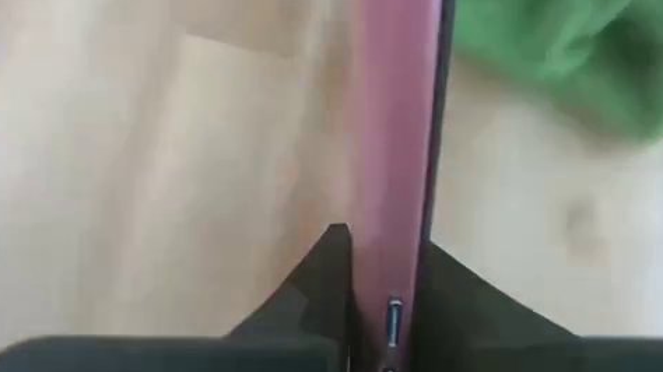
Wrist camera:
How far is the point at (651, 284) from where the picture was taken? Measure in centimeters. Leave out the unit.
19.2
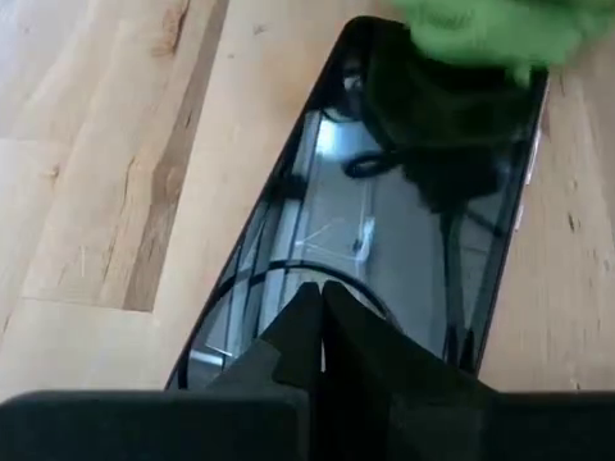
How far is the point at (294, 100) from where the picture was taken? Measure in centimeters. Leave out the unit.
13.1
